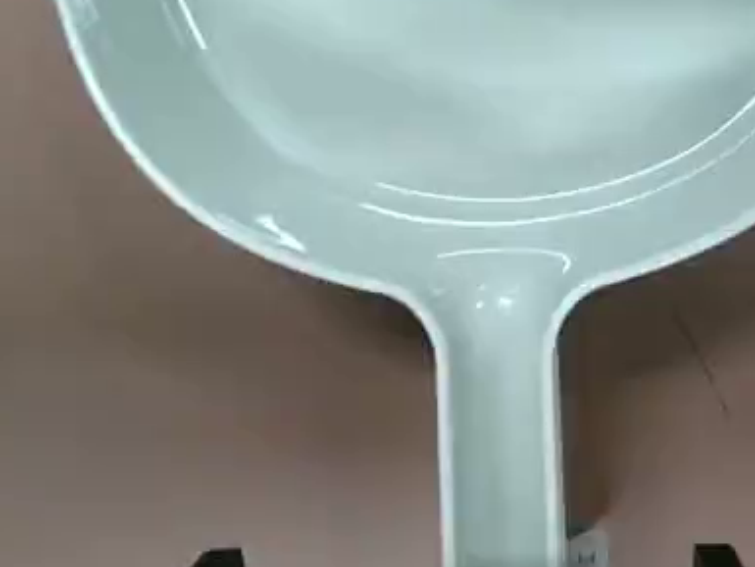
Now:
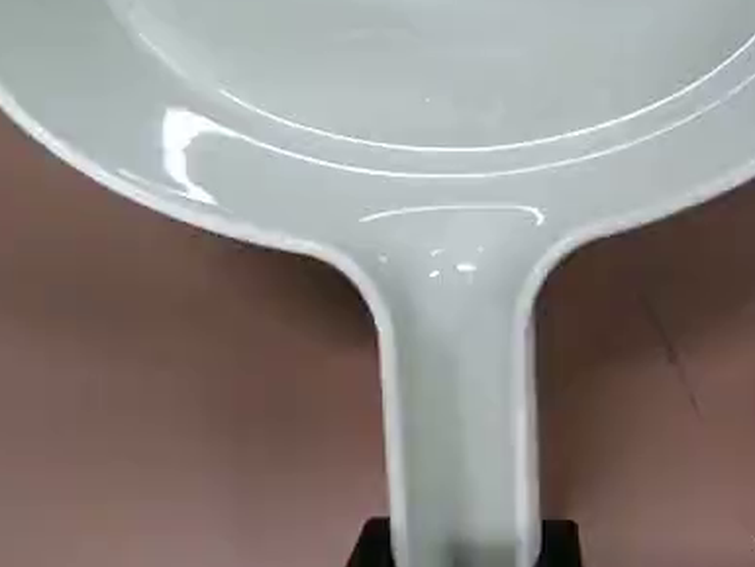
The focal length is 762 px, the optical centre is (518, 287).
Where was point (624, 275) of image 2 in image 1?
[659, 297]
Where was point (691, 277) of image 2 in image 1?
[717, 297]
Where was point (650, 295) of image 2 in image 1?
[682, 313]
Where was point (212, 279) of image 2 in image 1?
[307, 308]
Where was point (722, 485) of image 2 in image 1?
[750, 477]
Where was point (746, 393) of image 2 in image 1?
out of view
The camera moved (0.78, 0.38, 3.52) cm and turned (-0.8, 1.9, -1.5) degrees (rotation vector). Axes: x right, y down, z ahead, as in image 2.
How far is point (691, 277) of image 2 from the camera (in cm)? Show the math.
Same point in image 1: (717, 297)
Lens distortion: small
Without the rotation = (717, 297) rotated by (0.8, -1.9, 1.5) degrees = (690, 291)
Disparity in y = 291 − 277 = 14 px
Pixels from centre = 291 − 287 = 4 px
Depth = (focal length × move down − pixels from centre × move ahead) / disparity = (762 × 0.38 − 4 × 3.52) / 14 = (289.56 − 14.08) / 14 = 275.48 / 14 = 19.7 cm
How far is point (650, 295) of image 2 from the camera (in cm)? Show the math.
Same point in image 1: (682, 313)
Lens distortion: small
Without the rotation = (682, 313) rotated by (0.8, -1.9, 1.5) degrees = (655, 306)
Disparity in y = 306 − 295 = 11 px
Pixels from centre = 306 − 287 = 19 px
Depth = (focal length × move down − pixels from centre × move ahead) / disparity = (762 × 0.38 − 19 × 3.52) / 11 = (289.56 − 66.88) / 11 = 222.68 / 11 = 20.2 cm
